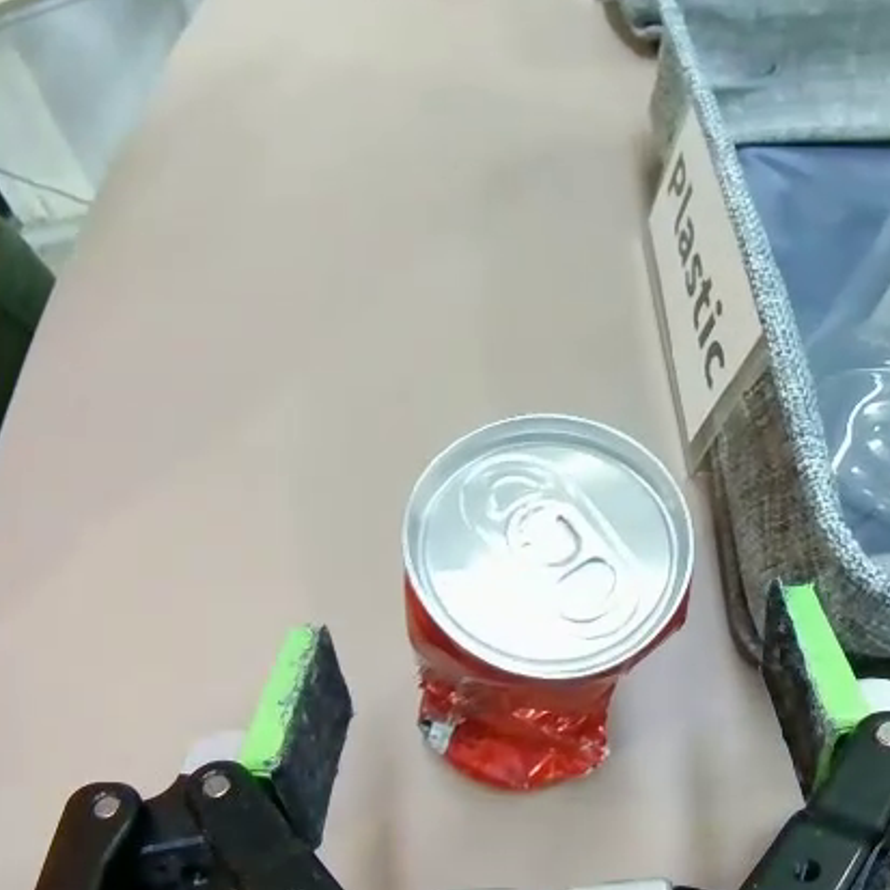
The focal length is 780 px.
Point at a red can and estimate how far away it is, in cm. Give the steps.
Pixel: (548, 535)
Opposite edges: (406, 603), (686, 603)
Size in the image = 686 − 406 = 280 px
Actual size ≈ 4.8 cm
Distance from the camera = focal length × actual size / size in the image = 780 × 4.8 / 280 = 13.4 cm
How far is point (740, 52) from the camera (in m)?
0.327
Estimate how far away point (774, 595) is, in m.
0.135
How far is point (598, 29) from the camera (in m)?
0.432
